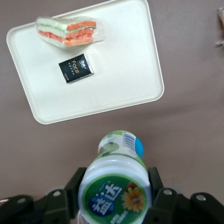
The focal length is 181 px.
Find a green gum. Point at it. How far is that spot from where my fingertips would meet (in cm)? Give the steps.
Where the fingertips would meet: at (118, 174), depth ≈ 15.5 cm
Green gum: at (116, 186), depth ≈ 12.3 cm
Ahead = object depth − fingertip depth = 12.3 − 15.5 = -3.2 cm
Right of the fingertips ≈ 0.0 cm
Down from the fingertips ≈ -0.2 cm
Distance = √(ahead² + right² + down²) = √((-3.2)² + 0.0² + (-0.2)²) = 3.2 cm
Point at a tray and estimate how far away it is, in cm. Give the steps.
Pixel: (118, 69)
Edges: (18, 75), (156, 45)
Size in the image = √((156 − 18)² + (75 − 45)²) = 141 px
Real size ≈ 38.6 cm
Distance from the camera = focal length × real size ÷ size in the image = 181 × 38.6 ÷ 141 = 49.6 cm
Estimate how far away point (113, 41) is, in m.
0.47
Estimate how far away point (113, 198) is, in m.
0.12
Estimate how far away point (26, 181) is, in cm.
58.4
